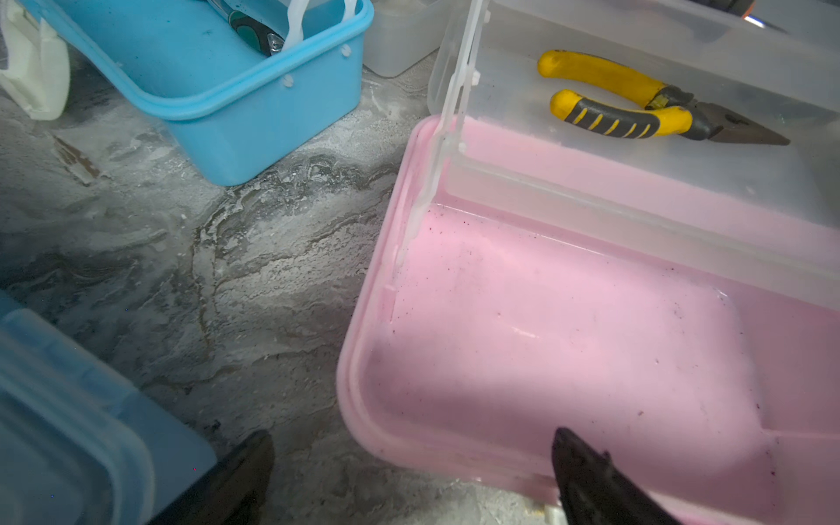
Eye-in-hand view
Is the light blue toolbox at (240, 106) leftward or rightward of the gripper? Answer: left
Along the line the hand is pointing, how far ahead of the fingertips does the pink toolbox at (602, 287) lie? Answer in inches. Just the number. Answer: 4.0
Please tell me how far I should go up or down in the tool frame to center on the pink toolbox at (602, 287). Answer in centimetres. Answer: 2.2 down
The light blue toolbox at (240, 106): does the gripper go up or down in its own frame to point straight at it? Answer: up
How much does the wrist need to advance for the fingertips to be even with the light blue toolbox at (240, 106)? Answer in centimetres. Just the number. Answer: 12.6
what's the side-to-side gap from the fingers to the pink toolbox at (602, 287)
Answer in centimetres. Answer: 12.6 right
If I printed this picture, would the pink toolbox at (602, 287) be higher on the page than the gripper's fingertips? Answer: yes
